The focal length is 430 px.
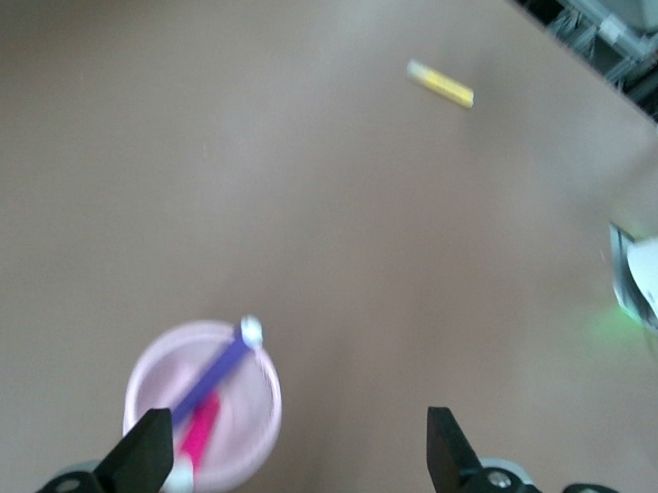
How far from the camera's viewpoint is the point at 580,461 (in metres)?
0.487

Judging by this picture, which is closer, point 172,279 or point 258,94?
point 172,279

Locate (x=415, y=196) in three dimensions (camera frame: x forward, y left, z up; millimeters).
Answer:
(578, -115, 66)

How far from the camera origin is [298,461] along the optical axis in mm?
353

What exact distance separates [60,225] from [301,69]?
1.247 ft

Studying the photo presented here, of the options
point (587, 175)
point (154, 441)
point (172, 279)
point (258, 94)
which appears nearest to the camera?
point (154, 441)

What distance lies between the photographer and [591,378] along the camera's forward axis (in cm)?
56.4

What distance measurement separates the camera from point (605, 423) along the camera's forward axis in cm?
53.4

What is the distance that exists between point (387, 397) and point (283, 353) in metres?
0.113

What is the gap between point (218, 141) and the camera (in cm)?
47.4

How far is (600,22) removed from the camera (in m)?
1.628

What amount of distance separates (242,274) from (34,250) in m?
0.170

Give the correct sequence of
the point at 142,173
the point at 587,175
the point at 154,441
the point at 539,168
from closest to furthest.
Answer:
1. the point at 154,441
2. the point at 142,173
3. the point at 539,168
4. the point at 587,175

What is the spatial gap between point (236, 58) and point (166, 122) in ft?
0.508

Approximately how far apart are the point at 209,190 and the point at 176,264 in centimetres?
9.1

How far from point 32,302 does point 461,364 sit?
0.411 metres

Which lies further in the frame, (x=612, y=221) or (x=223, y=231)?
(x=612, y=221)

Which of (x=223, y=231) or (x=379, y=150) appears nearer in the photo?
(x=223, y=231)

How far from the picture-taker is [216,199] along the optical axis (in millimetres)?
439

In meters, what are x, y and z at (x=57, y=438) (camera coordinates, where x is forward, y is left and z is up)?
(0.291, 0.186, -0.132)

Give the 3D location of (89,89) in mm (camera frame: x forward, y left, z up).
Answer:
(433, 240, 157)

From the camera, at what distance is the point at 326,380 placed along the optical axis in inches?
15.64

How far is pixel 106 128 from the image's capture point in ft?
1.376
